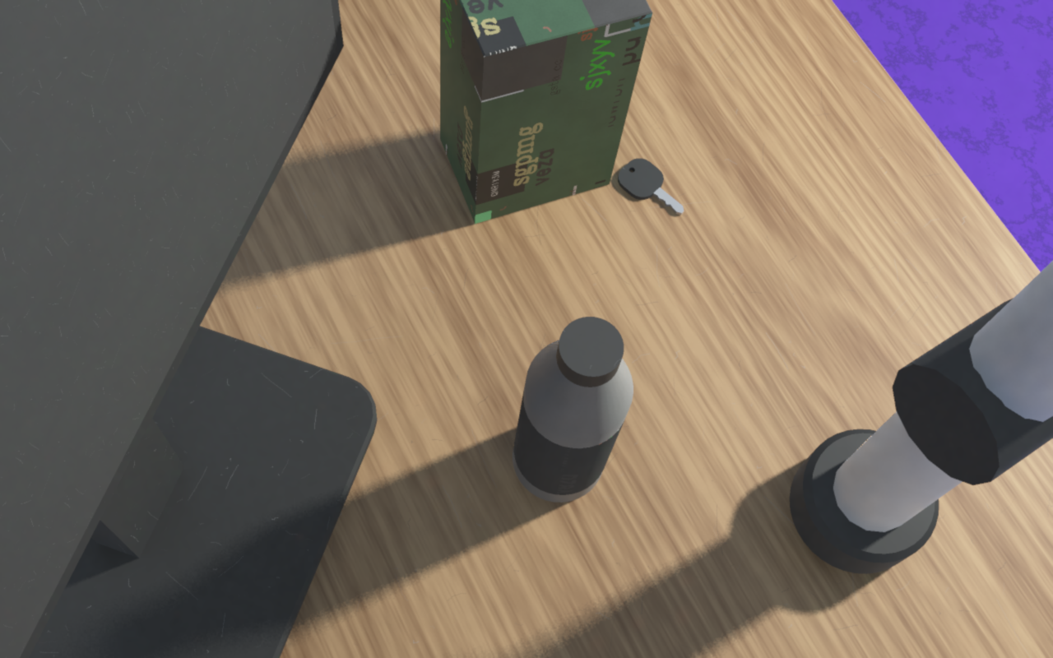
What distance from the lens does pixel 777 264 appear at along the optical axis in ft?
2.398

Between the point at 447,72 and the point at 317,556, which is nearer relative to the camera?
the point at 317,556

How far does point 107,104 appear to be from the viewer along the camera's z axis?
40.1 cm

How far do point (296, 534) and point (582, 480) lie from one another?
160mm

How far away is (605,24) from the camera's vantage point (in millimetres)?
588

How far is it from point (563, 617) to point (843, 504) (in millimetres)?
165

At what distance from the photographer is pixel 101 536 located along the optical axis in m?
0.592

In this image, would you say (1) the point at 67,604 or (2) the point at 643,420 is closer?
(1) the point at 67,604

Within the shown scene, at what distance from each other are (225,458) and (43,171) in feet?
0.970

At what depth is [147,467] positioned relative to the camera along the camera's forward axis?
0.584 m

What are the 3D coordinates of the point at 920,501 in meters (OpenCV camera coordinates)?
(0.197, 0.086, 0.571)

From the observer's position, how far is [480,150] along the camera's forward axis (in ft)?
2.139

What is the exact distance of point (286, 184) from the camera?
28.77 inches

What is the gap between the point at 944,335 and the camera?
28.25 inches

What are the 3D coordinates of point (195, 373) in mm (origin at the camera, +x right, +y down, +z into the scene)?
(-192, 26, 662)

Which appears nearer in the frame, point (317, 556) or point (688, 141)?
point (317, 556)

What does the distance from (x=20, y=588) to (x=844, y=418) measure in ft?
1.512
